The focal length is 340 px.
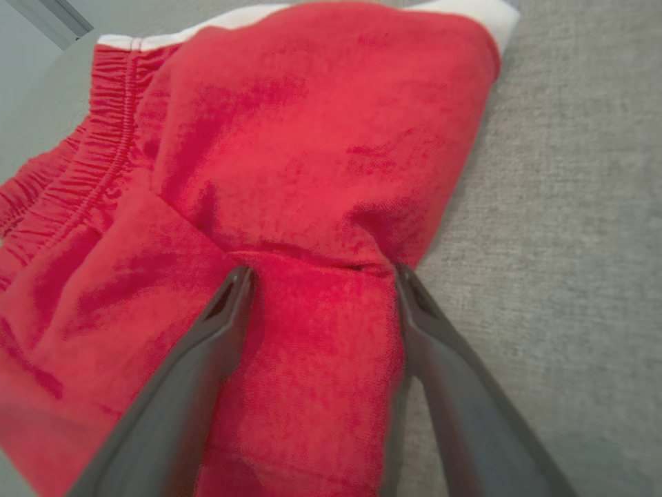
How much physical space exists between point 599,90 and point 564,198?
0.039m

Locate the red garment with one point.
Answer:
(281,152)

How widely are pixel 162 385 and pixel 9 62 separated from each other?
0.962m

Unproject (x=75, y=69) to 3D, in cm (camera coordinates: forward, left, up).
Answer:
(35.2, 28.4, 20.0)

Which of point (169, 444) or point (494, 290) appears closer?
point (169, 444)

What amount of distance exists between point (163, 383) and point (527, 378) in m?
0.084

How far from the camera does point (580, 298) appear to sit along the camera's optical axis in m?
0.087

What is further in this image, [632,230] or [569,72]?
[569,72]

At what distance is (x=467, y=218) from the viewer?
10.6 centimetres

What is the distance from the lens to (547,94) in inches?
4.39

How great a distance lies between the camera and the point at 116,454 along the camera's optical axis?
0.055 meters

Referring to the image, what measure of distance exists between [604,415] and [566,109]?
86mm

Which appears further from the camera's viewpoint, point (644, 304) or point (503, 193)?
point (503, 193)

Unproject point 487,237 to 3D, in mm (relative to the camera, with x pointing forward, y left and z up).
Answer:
(102, -45, 3)

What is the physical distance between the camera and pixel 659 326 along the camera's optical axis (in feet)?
0.260

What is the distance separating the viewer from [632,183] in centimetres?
9.2

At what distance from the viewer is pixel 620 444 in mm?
75

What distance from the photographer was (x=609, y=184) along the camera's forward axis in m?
0.094
